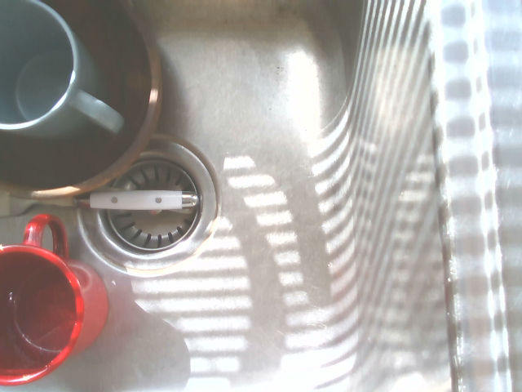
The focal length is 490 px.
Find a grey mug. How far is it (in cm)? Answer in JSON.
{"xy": [40, 69], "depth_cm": 40.6}
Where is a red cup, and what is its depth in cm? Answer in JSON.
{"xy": [40, 314], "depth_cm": 40.2}
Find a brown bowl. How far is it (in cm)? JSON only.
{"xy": [139, 106], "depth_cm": 38.3}
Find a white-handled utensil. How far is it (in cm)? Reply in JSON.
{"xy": [139, 199], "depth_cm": 40.2}
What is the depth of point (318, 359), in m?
0.394
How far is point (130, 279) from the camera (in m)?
0.406
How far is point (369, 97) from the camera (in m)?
0.332
